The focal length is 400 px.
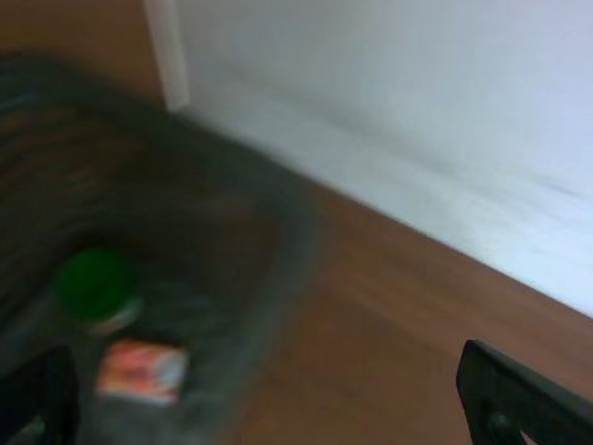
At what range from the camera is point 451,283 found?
574 millimetres

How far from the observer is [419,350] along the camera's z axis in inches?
20.35

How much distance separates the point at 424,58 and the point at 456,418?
0.407 metres

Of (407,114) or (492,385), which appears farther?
(407,114)

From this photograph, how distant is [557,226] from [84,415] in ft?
1.870

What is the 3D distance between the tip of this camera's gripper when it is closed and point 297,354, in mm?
418

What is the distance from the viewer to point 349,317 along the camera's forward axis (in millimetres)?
528

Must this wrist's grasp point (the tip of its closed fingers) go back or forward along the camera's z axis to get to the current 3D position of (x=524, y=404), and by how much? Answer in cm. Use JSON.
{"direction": "back", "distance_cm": 2.1}

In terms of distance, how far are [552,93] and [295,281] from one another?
349 mm

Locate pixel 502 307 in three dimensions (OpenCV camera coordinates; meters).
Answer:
(0.281, 0.116, 0.566)

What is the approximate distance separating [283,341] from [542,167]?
35.4 cm

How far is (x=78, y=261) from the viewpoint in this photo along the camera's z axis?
1.284 ft

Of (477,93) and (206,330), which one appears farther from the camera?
(206,330)

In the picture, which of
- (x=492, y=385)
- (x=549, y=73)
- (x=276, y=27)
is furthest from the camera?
(x=276, y=27)

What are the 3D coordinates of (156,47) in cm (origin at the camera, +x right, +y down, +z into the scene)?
(-18.9, -23.5, 52.6)

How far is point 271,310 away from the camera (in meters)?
0.516

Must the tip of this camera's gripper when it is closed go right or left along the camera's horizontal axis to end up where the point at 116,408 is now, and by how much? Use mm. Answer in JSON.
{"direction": "left", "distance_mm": 179}

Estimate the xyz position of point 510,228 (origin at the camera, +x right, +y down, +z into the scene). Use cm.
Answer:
(27.3, 0.7, 52.9)

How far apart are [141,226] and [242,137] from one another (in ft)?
0.734

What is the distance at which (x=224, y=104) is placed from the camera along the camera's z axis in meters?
0.611

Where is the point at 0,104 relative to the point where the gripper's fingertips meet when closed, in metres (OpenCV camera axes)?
(-0.229, -0.128, 0.208)

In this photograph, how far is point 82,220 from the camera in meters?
0.449

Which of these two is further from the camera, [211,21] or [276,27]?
[211,21]

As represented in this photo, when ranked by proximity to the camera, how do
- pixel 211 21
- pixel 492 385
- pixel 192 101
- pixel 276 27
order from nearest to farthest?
pixel 492 385, pixel 276 27, pixel 211 21, pixel 192 101

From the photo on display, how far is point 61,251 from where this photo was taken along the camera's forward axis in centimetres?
43.7

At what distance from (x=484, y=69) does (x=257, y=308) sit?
0.367 metres

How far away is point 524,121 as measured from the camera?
42.2 cm
